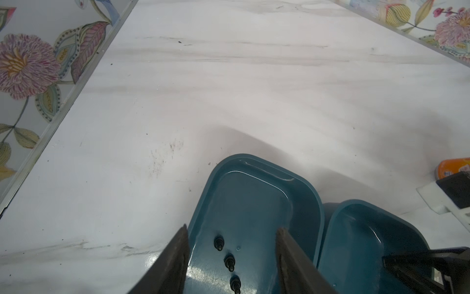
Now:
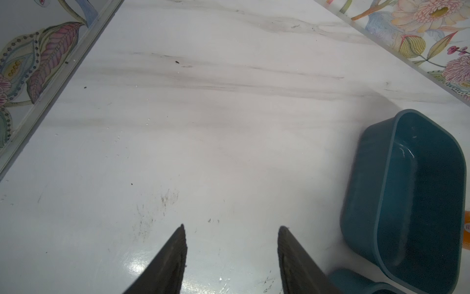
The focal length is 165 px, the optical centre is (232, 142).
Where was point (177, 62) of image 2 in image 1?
[180, 42]
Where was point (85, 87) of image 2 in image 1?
[111, 64]
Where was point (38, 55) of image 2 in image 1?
[78, 45]
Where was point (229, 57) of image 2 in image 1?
[222, 36]
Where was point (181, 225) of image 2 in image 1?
[186, 166]
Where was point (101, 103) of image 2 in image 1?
[123, 75]
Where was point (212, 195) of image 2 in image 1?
[211, 143]
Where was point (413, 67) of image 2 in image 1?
[403, 35]
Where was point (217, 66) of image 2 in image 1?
[212, 43]
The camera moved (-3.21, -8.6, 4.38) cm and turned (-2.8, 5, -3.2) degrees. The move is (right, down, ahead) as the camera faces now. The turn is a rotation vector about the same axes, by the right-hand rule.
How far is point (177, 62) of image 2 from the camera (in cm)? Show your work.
In image 1: (180, 42)
Lens distortion: small, but non-square pixels can throw off triangulation
Depth ≈ 25.6 cm
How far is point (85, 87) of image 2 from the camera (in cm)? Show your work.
In image 1: (111, 64)
Lens distortion: small, but non-square pixels can throw off triangulation
Depth ≈ 22.1 cm
